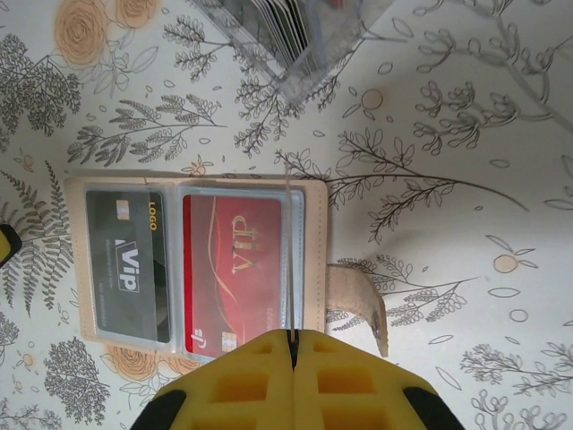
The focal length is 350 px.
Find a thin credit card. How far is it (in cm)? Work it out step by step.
Position in the image: (126, 228)
Edges: (123, 192), (133, 336)
Span in the image = √((133 − 123)² + (336 − 192)²) = 144 px
Actual span ≈ 8.4 cm
Distance from the camera = focal length × actual span ÷ span in the image = 350 × 8.4 ÷ 144 = 20.4 cm
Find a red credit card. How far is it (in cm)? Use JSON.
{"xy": [231, 233], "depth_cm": 17.3}
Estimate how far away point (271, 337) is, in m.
0.085
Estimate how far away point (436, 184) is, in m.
0.150
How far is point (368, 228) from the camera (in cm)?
16.2
